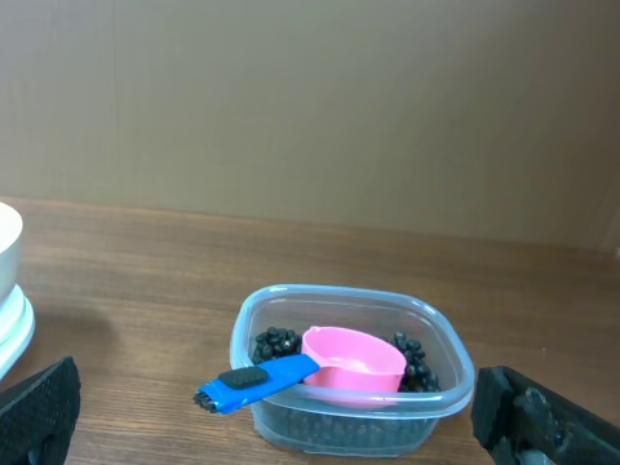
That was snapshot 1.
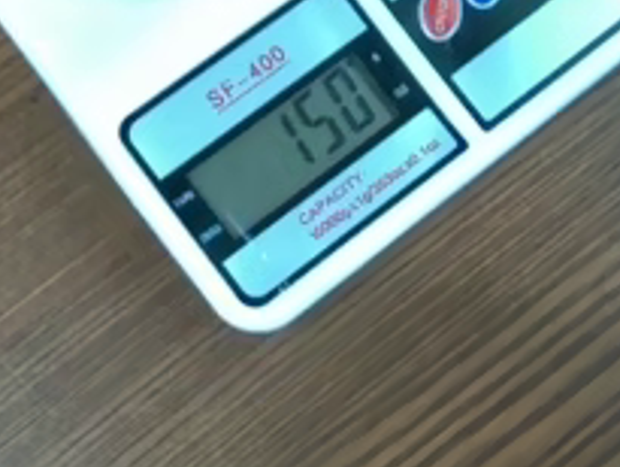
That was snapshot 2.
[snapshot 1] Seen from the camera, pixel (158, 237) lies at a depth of 540 millimeters.
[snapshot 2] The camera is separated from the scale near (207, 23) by 239 millimeters.
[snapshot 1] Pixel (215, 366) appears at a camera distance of 350 millimeters.
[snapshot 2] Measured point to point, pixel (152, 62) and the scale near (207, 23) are 17 millimeters apart.
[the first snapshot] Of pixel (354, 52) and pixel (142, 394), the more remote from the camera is pixel (354, 52).
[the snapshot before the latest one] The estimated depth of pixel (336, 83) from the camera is 560 millimeters.
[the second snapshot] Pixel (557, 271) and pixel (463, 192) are 31 millimeters apart.
